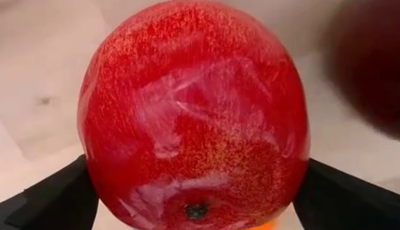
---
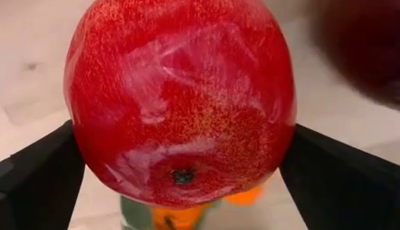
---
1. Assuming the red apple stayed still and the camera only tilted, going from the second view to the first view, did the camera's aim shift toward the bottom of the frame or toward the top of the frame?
toward the top of the frame
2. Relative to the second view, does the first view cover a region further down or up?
up
